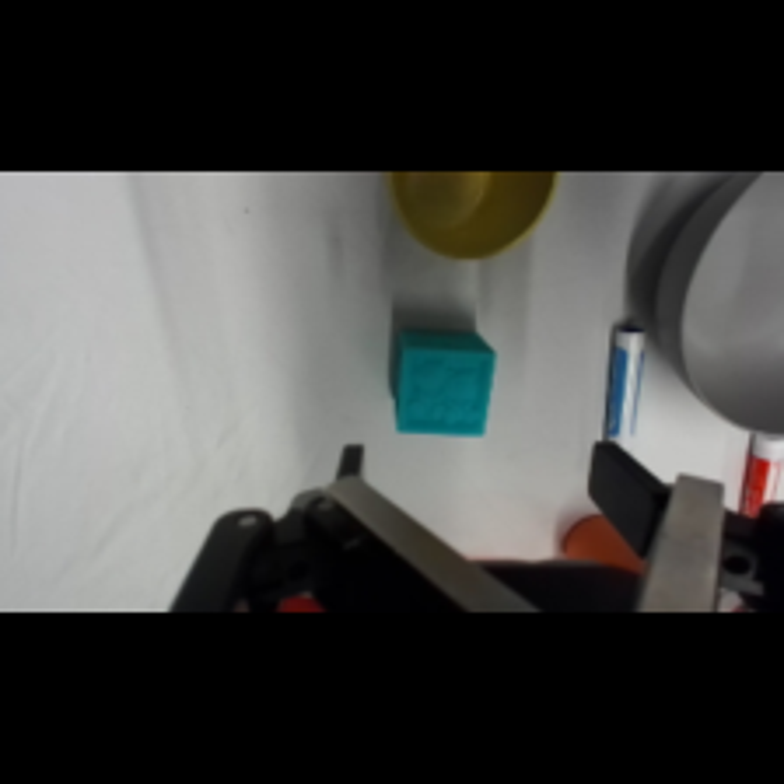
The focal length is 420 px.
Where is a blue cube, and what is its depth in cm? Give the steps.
Location: (442, 379)
Edge pixels: (397, 385), (491, 385)
Apparent span = 491 - 397 = 94 px
True span: about 5.8 cm
Depth = focal length * true span / apparent span = 420 * 5.8 / 94 = 25.9 cm
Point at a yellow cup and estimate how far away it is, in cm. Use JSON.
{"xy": [467, 215], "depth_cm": 26.8}
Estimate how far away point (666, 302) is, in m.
0.25
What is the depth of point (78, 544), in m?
0.34
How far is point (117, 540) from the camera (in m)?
0.34
